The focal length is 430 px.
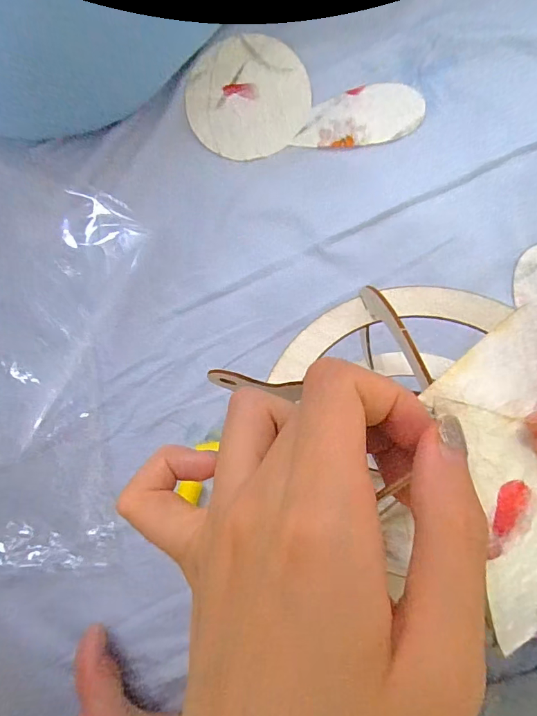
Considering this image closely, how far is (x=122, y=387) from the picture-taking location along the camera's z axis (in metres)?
0.36

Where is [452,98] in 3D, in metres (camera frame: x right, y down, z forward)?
(0.153, -0.216, 0.358)

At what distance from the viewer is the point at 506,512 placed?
0.14 meters

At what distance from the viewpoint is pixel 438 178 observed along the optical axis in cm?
34.9

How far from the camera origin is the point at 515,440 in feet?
0.45

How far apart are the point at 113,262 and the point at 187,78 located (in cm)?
17.7

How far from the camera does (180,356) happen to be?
358 millimetres

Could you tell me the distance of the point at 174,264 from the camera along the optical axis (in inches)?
14.42

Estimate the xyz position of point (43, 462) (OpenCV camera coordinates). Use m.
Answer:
(-0.186, 0.087, 0.354)

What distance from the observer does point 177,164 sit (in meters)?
0.38

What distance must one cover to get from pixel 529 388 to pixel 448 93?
324mm

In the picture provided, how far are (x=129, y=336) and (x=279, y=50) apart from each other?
28.0 cm

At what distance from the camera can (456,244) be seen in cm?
34.5

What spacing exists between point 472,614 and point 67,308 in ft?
1.18

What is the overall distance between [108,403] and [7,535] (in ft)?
0.43

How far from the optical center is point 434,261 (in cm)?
34.4

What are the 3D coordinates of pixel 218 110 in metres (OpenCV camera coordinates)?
(-0.044, -0.217, 0.377)

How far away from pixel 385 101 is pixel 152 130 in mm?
204
